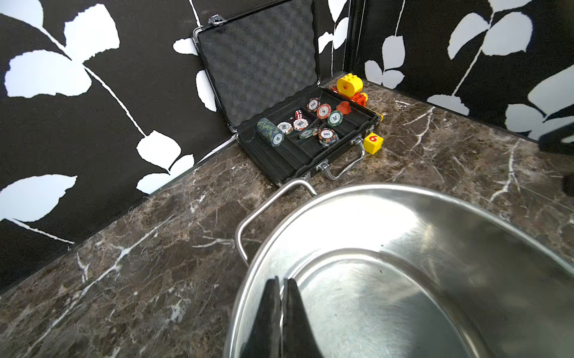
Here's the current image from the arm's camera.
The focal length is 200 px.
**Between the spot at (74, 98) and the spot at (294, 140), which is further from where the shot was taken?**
spot at (294, 140)

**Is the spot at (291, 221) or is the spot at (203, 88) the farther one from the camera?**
spot at (203, 88)

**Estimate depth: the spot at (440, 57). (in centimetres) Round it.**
52

